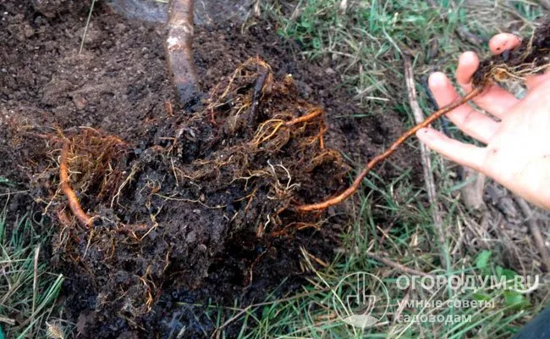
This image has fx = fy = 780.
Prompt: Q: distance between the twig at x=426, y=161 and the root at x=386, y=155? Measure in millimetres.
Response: The vector from the twig at x=426, y=161 to the root at x=386, y=155 has a length of 102 millimetres.

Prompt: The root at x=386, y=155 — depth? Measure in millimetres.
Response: The root at x=386, y=155 is at a depth of 699 millimetres.

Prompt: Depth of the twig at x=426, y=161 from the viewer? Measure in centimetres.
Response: In camera coordinates, the twig at x=426, y=161 has a depth of 79 centimetres.

